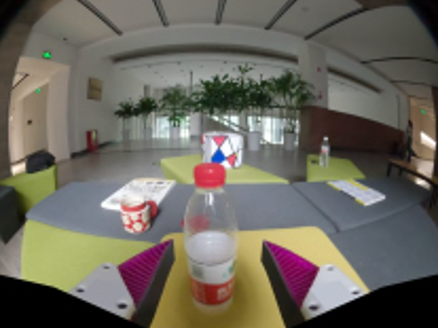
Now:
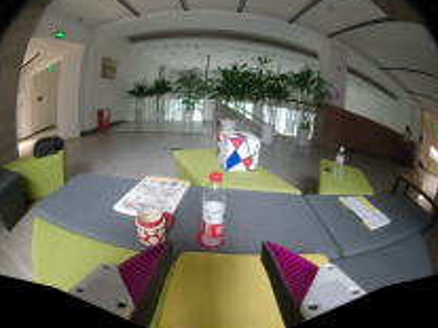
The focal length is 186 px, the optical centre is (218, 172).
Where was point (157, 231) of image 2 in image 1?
[140, 216]
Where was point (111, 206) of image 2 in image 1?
[98, 204]
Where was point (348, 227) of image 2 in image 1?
[340, 205]
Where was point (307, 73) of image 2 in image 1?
[288, 77]
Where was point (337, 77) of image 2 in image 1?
[318, 77]
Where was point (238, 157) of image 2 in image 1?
[221, 155]
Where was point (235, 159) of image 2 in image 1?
[220, 157]
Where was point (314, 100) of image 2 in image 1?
[297, 103]
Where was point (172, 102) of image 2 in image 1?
[159, 121]
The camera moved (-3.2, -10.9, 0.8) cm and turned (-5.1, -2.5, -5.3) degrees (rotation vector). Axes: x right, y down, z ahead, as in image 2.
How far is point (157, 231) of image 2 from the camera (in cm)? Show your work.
Same point in image 1: (140, 216)
Lens distortion: too large to triangulate
Estimated depth ≈ 49.9 cm
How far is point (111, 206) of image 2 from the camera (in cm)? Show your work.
Same point in image 1: (98, 204)
Lens distortion: too large to triangulate
Estimated depth ≈ 66.9 cm
